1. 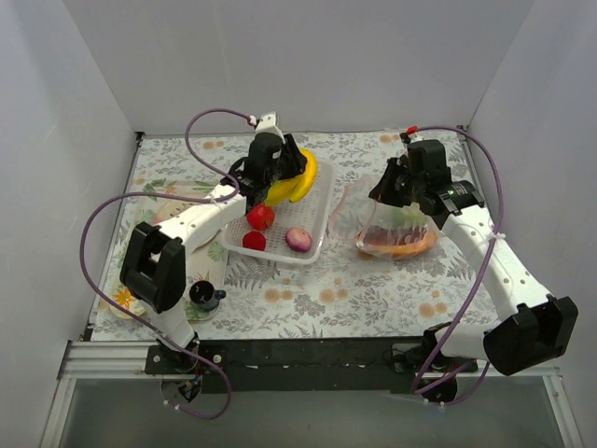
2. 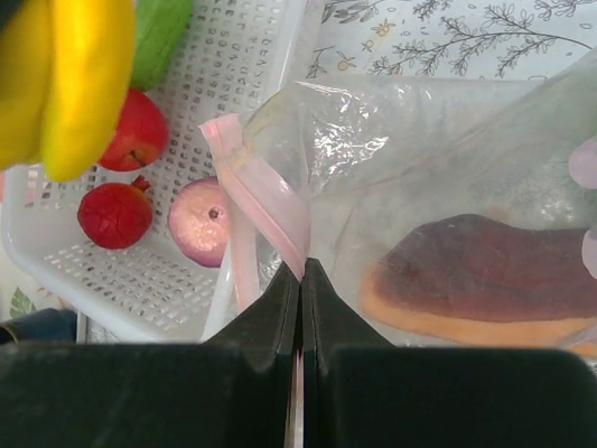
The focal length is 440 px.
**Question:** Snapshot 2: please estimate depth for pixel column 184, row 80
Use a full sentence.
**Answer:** Relative to the camera, pixel column 184, row 80 sits at a depth of 43.3 centimetres.

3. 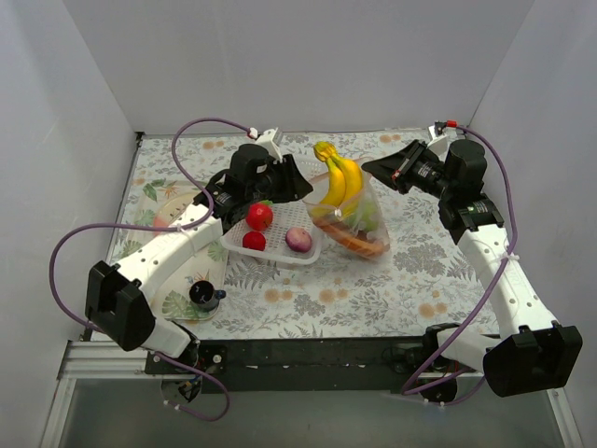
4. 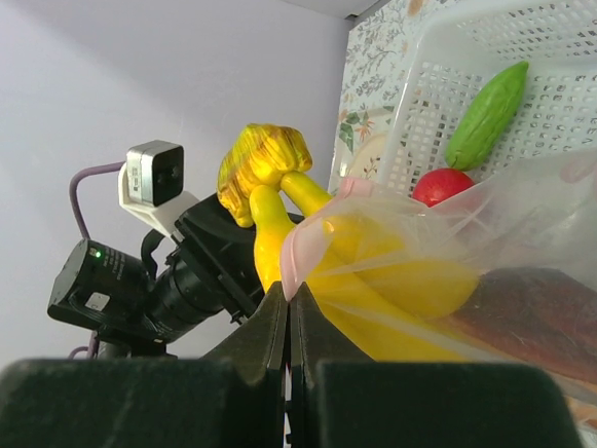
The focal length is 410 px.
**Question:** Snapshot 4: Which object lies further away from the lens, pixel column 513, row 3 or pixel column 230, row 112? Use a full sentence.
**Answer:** Checking pixel column 513, row 3 against pixel column 230, row 112, the farther from the camera turns out to be pixel column 230, row 112.

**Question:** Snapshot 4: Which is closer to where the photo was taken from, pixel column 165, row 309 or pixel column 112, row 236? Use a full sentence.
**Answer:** For pixel column 165, row 309 versus pixel column 112, row 236, closer to the camera is pixel column 165, row 309.

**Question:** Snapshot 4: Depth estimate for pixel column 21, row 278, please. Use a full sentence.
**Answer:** The estimated depth of pixel column 21, row 278 from the camera is 73.7 centimetres.

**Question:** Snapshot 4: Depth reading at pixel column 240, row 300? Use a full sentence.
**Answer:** Pixel column 240, row 300 appears at a camera distance of 28.7 centimetres.

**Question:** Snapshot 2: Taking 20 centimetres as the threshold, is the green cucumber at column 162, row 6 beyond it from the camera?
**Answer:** Yes.

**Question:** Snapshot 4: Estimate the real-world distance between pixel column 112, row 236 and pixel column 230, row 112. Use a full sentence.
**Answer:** Measured in 3D, the distance from pixel column 112, row 236 to pixel column 230, row 112 is 34.7 centimetres.

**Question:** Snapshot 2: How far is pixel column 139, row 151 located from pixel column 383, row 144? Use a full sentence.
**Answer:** The real-world distance between pixel column 139, row 151 and pixel column 383, row 144 is approximately 22.8 centimetres.

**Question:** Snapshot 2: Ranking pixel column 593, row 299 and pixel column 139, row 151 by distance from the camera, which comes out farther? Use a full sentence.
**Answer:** Of pixel column 593, row 299 and pixel column 139, row 151, the camera is farther from pixel column 139, row 151.

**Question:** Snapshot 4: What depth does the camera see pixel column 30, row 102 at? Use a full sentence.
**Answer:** Relative to the camera, pixel column 30, row 102 sits at a depth of 72.1 centimetres.

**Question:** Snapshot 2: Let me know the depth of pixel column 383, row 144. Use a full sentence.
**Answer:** Pixel column 383, row 144 lies at roughly 33.6 centimetres from the camera.

